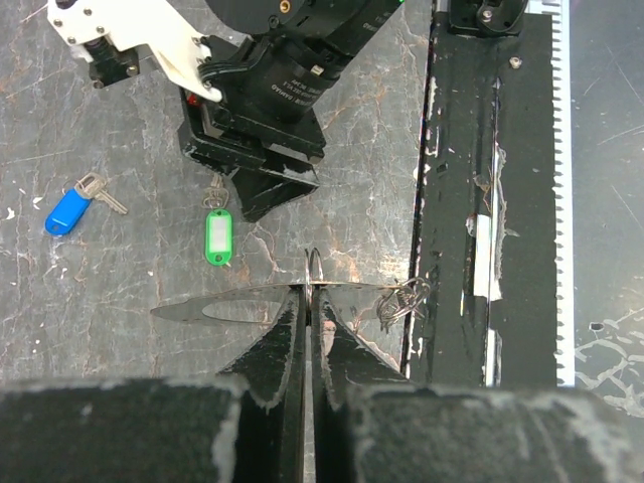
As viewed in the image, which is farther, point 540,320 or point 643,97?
point 643,97

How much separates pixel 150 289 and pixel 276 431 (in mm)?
338

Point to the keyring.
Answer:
[312, 262]

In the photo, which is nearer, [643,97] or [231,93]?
[231,93]

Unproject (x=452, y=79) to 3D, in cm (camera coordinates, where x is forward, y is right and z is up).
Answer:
(40.9, 12.2, 15.2)

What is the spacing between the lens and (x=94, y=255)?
1.193ft

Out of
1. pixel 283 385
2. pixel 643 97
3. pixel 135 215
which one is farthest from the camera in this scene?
pixel 643 97

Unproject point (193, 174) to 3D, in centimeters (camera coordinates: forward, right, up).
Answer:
(38.4, -11.4, 5.9)

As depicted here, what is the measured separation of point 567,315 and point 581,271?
1.56 inches

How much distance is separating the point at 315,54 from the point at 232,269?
18.9 cm

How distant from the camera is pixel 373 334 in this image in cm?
34.5

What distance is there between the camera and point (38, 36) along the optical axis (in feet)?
1.404

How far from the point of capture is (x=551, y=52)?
1.362ft

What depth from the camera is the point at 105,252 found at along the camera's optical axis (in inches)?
14.35

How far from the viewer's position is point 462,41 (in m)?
0.421

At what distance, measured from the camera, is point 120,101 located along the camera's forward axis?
15.98 inches

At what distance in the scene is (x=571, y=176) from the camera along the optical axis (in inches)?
14.91

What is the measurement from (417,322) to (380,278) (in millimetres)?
45
